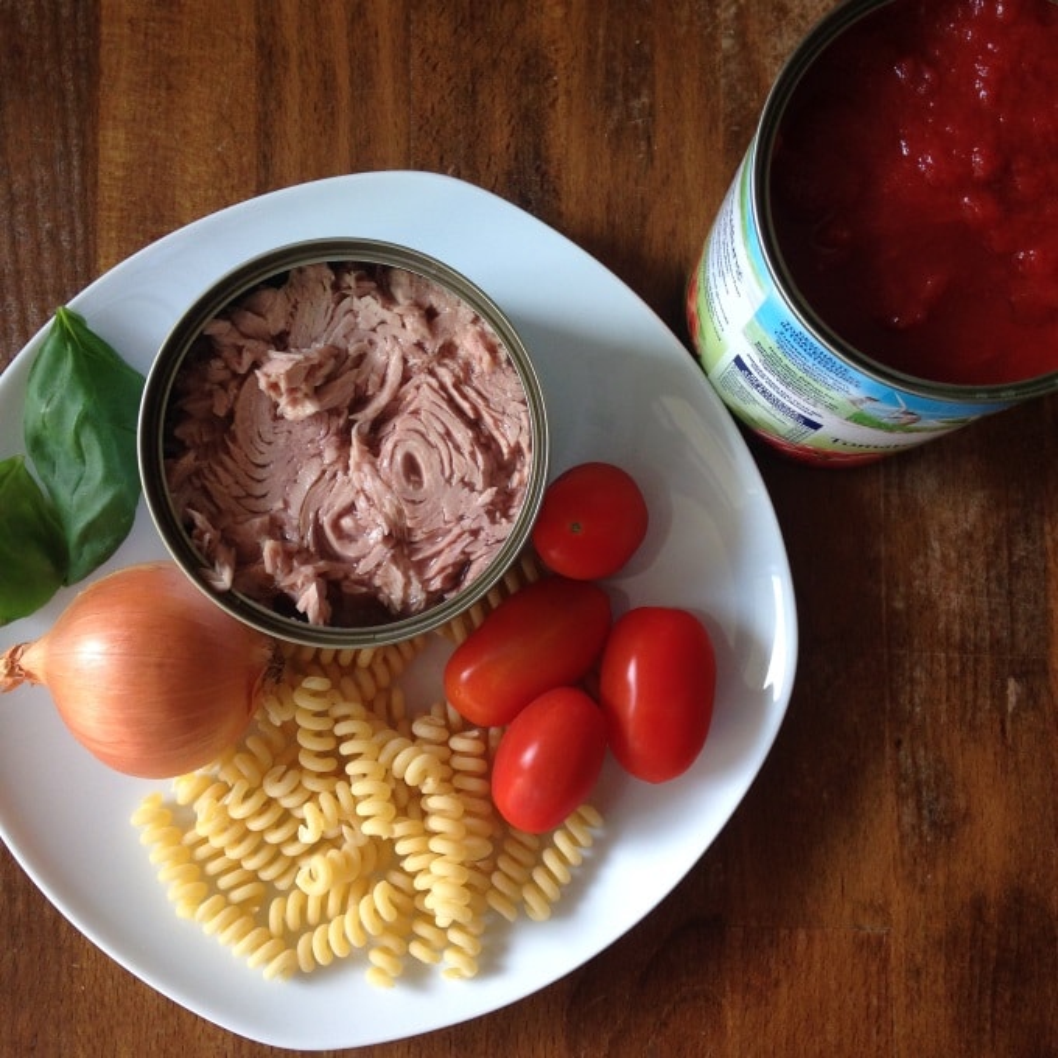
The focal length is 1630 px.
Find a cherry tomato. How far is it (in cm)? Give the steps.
Location: (657, 691)
Opposite edges: (655, 781), (658, 607)
Size in the image = sqrt((658 - 655)^2 + (781 - 607)^2) = 174 px
True size: about 3.9 cm
Distance = focal length * true size / size in the image = 1630 * 3.9 / 174 = 36.5 cm
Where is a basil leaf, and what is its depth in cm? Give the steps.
Location: (83, 439)
Opposite edges: (67, 308), (95, 567)
Size in the image = sqrt((95 - 67)^2 + (567 - 308)^2) = 261 px
True size: about 5.7 cm
Distance = focal length * true size / size in the image = 1630 * 5.7 / 261 = 35.6 cm
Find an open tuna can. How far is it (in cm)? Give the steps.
Location: (344, 444)
Opposite edges: (173, 329), (515, 556)
Size in the image = sqrt((515 - 173)^2 + (556 - 329)^2) = 410 px
True size: about 8.6 cm
Distance = focal length * true size / size in the image = 1630 * 8.6 / 410 = 34.2 cm
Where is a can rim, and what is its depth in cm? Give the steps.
Location: (159, 425)
Opposite edges: (212, 282), (464, 612)
Size in the image = sqrt((464 - 212)^2 + (612 - 282)^2) = 415 px
True size: about 8.6 cm
Distance = focal length * true size / size in the image = 1630 * 8.6 / 415 = 33.8 cm
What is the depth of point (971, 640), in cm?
39.5
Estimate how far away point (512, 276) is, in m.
0.374
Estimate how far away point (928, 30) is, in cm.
31.5
